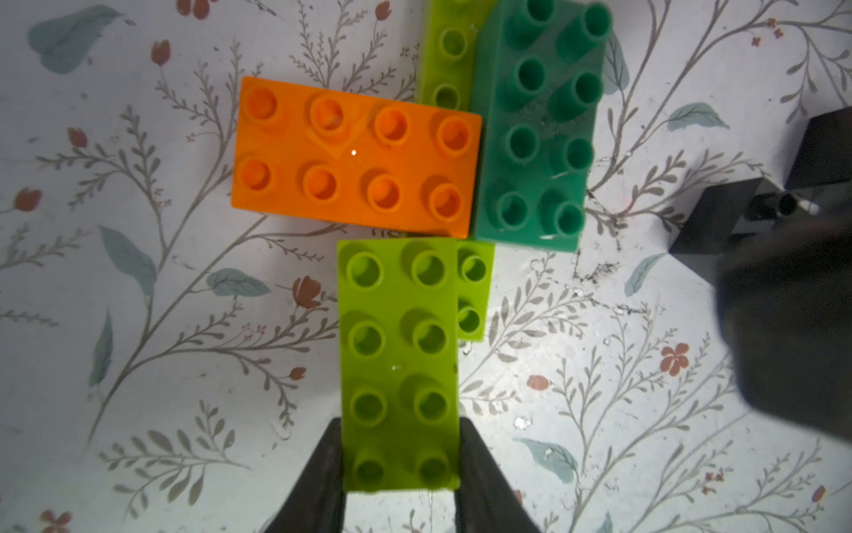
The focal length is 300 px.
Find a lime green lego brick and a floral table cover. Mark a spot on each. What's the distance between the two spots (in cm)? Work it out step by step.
Lime green lego brick: at (397, 298), depth ≈ 7.6 cm
Floral table cover: at (170, 376), depth ≈ 11.3 cm
Gap across the image ≈ 9.3 cm
Depth gap = 11.3 - 7.6 = 3.7 cm
Total distance = √(gap across the image² + depth gap²) = √(9.3² + 3.7²) = 10.0 cm
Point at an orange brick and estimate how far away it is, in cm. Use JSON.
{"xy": [347, 158], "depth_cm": 8.2}
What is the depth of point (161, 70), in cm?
10.6
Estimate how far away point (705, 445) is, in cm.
13.0
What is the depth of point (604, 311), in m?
0.123
